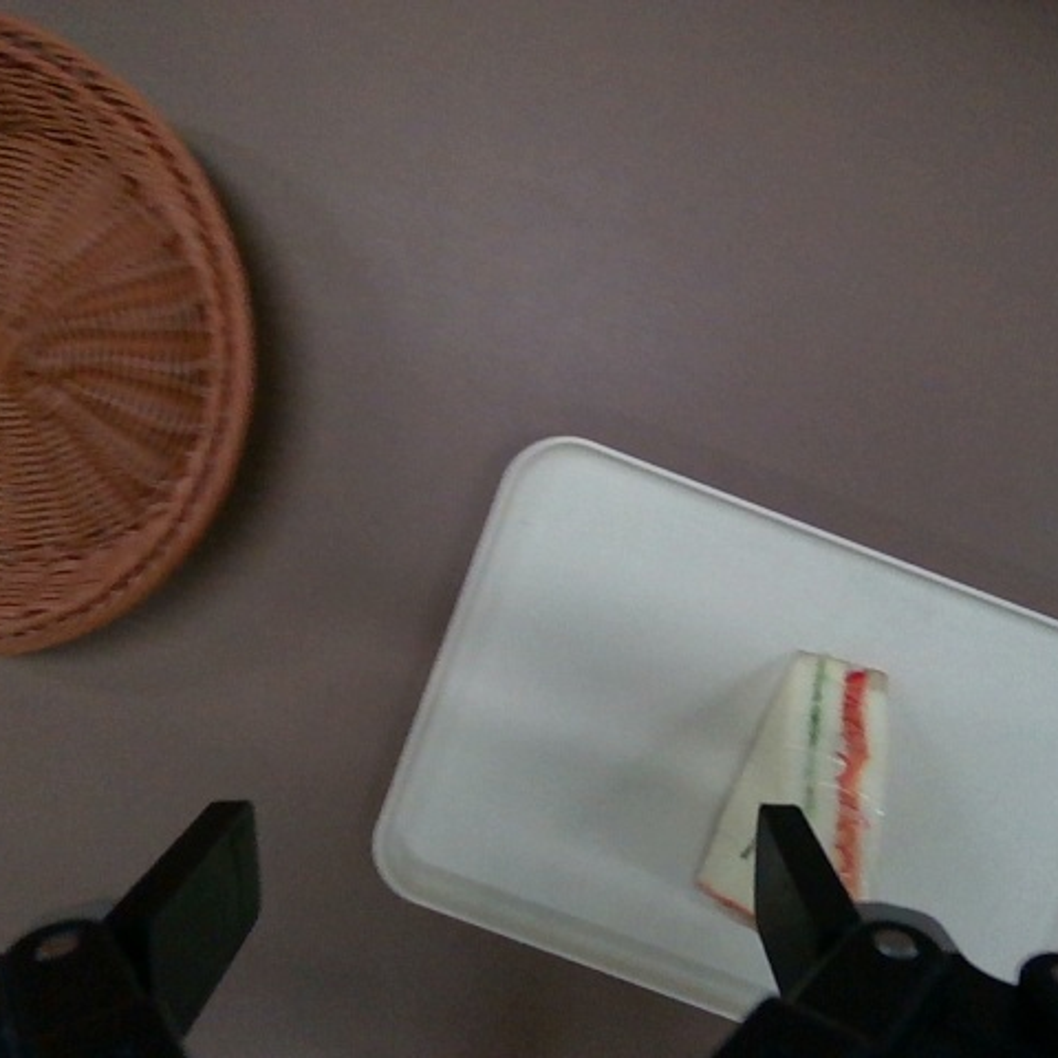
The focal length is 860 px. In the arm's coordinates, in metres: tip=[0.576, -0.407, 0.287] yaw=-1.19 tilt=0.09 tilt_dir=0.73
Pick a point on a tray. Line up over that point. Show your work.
Tray: pixel (616, 640)
Spot straight below the gripper: (567, 597)
Gap right in the picture ≈ 0.025 m
Gap up in the picture ≈ -0.023 m
Picture right, in the arm's axes = (cos(yaw), sin(yaw)) = (cos(-1.19), sin(-1.19)) = (0.372, -0.928)
Picture up, in the arm's axes = (-sin(yaw), cos(yaw)) = (0.928, 0.372)
Move = gap right × picture right + gap up × picture up = 0.025 × (0.372, -0.928) + (-0.023) × (0.928, 0.372) = (-0.012, -0.032) m
New position = tip + move = (0.576, -0.407) + (-0.012, -0.032) = (0.564, -0.439) m
Distance to move = √((-0.012)² + (-0.032)²) = 0.034 m
Lined up before moving (within 0.02 m)? 0.034 ≥ 0.02, so no
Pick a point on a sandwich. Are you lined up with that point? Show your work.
Sandwich: pixel (803, 761)
Spot straight below the gripper: (567, 597)
Gap right in the picture ≈ 0.118 m
Gap up in the picture ≈ -0.082 m
Picture right, in the arm's axes = (cos(yaw), sin(yaw)) = (cos(-1.19), sin(-1.19)) = (0.372, -0.928)
Picture up, in the arm's axes = (-sin(yaw), cos(yaw)) = (0.928, 0.372)
Move = gap right × picture right + gap up × picture up = 0.118 × (0.372, -0.928) + (-0.082) × (0.928, 0.372) = (-0.032, -0.140) m
New position = tip + move = (0.576, -0.407) + (-0.032, -0.140) = (0.544, -0.547) m
Distance to move = √((-0.032)² + (-0.140)²) = 0.144 m
Lined up (within 0.02 m)? 0.144 ≥ 0.02, so no
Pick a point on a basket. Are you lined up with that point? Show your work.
Basket: pixel (20, 331)
Spot straight below the gripper: (567, 597)
Gap right in the picture ≈ -0.274 m
Gap up in the picture ≈ 0.139 m
Picture right, in the arm's axes = (cos(yaw), sin(yaw)) = (cos(-1.19), sin(-1.19)) = (0.372, -0.928)
Picture up, in the arm's axes = (-sin(yaw), cos(yaw)) = (0.928, 0.372)
Move = gap right × picture right + gap up × picture up = -0.274 × (0.372, -0.928) + 0.139 × (0.928, 0.372) = (0.027, 0.306) m
New position = tip + move = (0.576, -0.407) + (0.027, 0.306) = (0.603, -0.101) m
Distance to move = √(0.027² + 0.306²) = 0.307 m
Lined up (within 0.02 m)? 0.307 ≥ 0.02, so no
